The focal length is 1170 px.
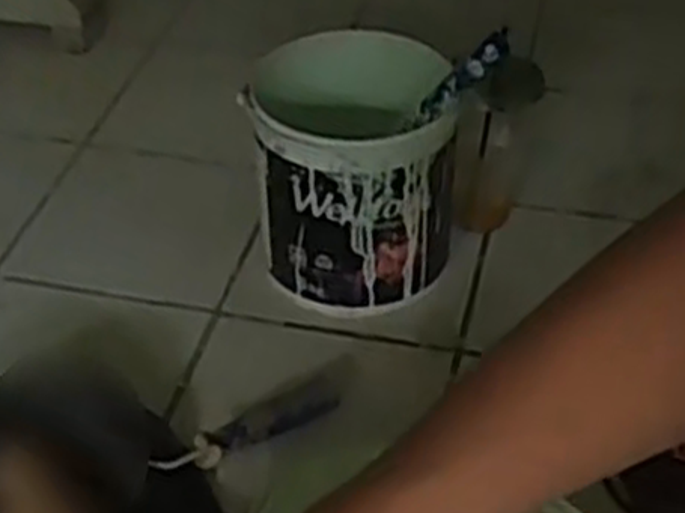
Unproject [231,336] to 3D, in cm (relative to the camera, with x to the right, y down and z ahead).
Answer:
(-9.5, 6.8, 99.9)

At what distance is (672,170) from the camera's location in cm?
113.7

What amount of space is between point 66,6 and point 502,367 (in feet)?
3.451

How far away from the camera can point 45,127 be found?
1264 millimetres

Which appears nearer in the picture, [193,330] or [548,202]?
[193,330]

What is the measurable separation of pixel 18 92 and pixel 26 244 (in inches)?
10.29

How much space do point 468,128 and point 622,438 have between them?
2.144 ft

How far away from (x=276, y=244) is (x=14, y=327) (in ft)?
0.772

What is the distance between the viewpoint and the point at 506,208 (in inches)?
43.75

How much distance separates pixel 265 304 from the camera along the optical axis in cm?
102.2

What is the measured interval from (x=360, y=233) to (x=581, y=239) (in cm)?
27.3

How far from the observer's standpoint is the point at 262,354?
0.980m

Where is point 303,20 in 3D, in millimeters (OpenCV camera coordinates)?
(-51, -313, 1574)

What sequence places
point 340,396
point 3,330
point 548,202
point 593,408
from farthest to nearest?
point 548,202 → point 3,330 → point 340,396 → point 593,408

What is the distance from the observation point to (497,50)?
85.7 cm

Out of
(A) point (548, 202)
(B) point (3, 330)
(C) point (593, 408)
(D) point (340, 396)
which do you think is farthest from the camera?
(A) point (548, 202)

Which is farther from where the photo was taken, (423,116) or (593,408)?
(423,116)

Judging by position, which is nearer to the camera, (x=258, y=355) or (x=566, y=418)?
(x=566, y=418)

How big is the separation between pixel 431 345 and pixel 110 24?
2.029 feet

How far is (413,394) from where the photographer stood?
93.0 centimetres

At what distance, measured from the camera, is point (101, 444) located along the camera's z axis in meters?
0.855

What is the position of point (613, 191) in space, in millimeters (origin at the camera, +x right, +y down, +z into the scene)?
(262, -62, 1130)

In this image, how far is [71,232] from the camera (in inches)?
44.39
